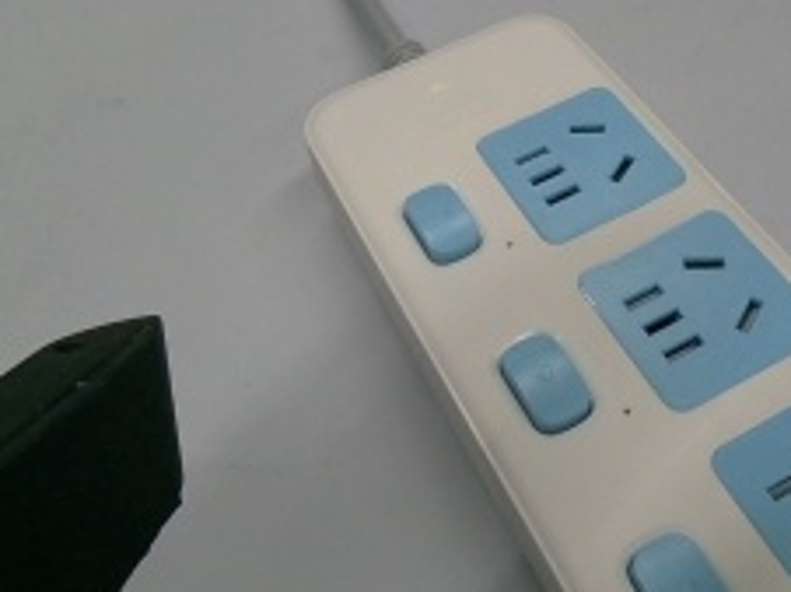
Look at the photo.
> After a horizontal flip of the picture, would the power strip sit further to the right or left than the blue switch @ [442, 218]?
Left
> In the camera's view, which way would the power strip need to slide to line up with the blue switch: left or right?
Left
